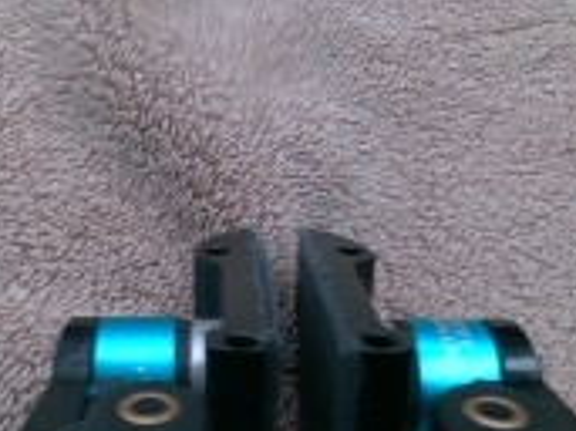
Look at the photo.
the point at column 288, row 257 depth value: 4 inches
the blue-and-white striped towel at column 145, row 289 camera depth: not in frame
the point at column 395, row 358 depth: 3 inches
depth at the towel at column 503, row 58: 6 inches
